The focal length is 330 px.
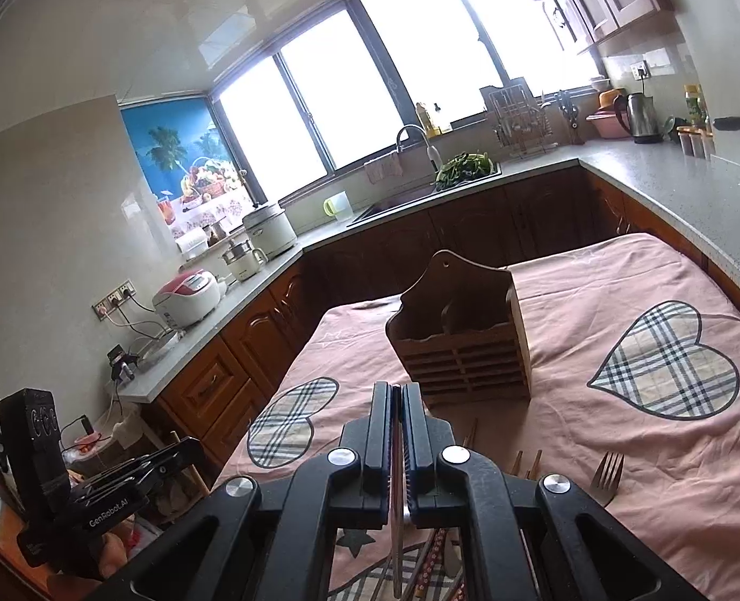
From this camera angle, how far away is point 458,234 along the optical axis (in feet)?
4.72

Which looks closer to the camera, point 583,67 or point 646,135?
point 646,135

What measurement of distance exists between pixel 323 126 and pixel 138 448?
2212mm

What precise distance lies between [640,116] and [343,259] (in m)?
1.60

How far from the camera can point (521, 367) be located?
337 millimetres

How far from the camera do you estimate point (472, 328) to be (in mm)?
362

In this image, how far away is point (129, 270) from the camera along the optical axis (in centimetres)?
136.9

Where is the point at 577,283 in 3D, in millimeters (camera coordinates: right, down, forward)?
(360, -31, 494)

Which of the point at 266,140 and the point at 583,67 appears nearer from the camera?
the point at 583,67

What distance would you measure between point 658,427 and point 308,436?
46.5cm

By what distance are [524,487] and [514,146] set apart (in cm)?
177.0

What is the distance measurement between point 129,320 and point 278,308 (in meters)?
0.79

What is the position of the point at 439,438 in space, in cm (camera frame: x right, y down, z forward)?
(1.9, 3.9, 8.6)

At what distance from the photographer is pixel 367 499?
6.8cm

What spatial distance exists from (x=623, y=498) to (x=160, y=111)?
108.62 inches

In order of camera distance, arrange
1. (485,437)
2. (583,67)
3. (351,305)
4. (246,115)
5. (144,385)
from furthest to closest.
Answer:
(246,115)
(583,67)
(144,385)
(351,305)
(485,437)

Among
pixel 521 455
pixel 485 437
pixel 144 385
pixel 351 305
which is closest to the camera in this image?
pixel 521 455

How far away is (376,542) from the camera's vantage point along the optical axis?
10.85 inches

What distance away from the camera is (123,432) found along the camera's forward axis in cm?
86.0

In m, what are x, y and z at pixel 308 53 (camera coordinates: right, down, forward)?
(-0.472, -1.753, 1.845)

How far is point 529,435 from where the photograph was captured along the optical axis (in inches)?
12.22

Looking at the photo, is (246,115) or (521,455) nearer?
(521,455)

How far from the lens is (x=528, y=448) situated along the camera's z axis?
297mm
